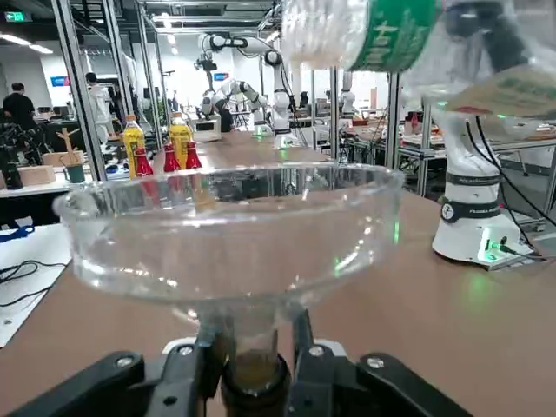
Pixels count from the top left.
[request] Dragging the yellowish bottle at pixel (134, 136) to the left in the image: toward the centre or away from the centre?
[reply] away from the centre
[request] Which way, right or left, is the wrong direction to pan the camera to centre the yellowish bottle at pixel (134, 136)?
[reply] right
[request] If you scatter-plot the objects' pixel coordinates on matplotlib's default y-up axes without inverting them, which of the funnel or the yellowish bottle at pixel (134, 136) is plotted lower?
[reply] the yellowish bottle
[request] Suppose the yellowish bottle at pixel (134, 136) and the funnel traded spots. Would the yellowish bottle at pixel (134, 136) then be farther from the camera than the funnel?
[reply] no
